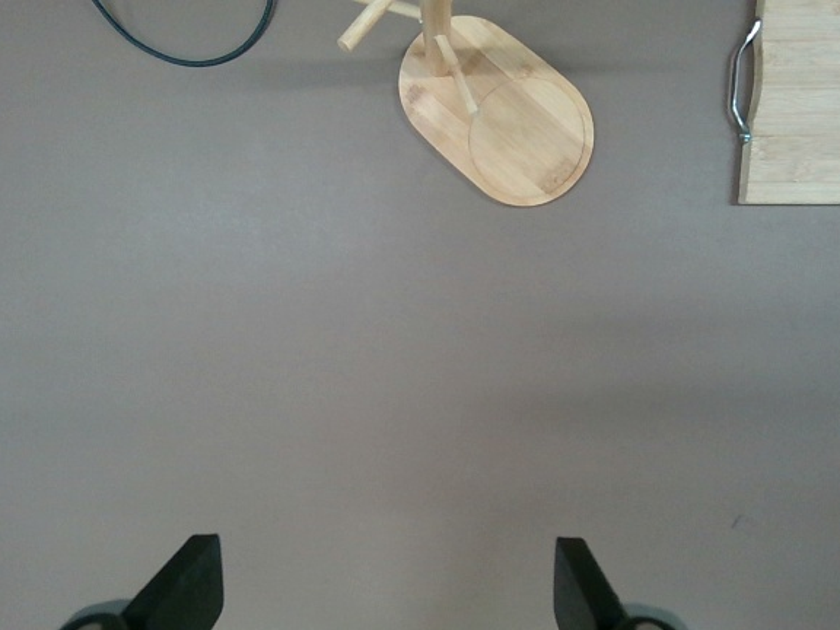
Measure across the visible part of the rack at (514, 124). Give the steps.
Actual span ≈ 13.2 cm
Edges: (424, 139), (512, 38)
Apparent span = √((512 − 424)² + (139 − 38)²) = 134 px
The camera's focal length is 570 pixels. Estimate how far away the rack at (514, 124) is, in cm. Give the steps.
Depth = focal length × actual span / apparent span = 570 × 13.2 / 134 = 56.1 cm
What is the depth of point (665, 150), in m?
0.589
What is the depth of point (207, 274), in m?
0.629
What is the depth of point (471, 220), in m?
0.609
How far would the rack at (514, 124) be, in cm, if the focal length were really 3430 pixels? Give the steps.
Depth = focal length × actual span / apparent span = 3430 × 13.2 / 134 = 337.9 cm
